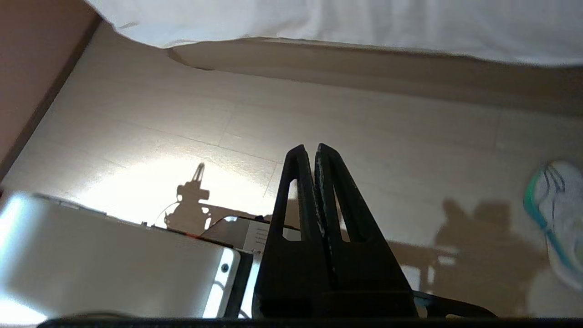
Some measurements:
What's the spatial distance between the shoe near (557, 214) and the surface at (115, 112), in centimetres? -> 164.9
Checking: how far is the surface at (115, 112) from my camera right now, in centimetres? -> 137.4
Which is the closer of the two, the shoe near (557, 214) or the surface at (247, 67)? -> shoe near (557, 214)
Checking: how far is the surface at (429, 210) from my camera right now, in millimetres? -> 792
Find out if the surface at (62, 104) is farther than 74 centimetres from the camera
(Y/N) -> Y.
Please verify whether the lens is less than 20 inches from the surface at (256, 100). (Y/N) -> N.
